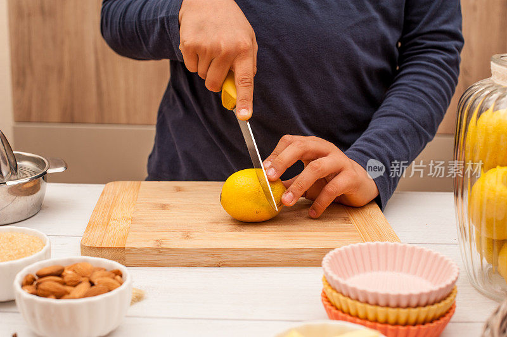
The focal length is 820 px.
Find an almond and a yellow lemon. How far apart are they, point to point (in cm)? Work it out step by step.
Almond: at (51, 289), depth ≈ 70.8 cm
Yellow lemon: at (250, 197), depth ≈ 95.1 cm
Difference in the image plane ≈ 18.4 cm
Depth difference = 95.1 - 70.8 = 24.3 cm
Total distance = √(difference in the image plane² + depth difference²) = √(18.4² + 24.3²) = 30.5 cm
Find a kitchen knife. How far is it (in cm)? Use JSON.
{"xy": [247, 137], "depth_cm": 97.9}
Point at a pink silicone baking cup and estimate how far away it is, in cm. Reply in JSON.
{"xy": [390, 273], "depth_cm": 79.4}
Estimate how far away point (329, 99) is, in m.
1.173
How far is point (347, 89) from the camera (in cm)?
117.7
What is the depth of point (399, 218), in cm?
104.1
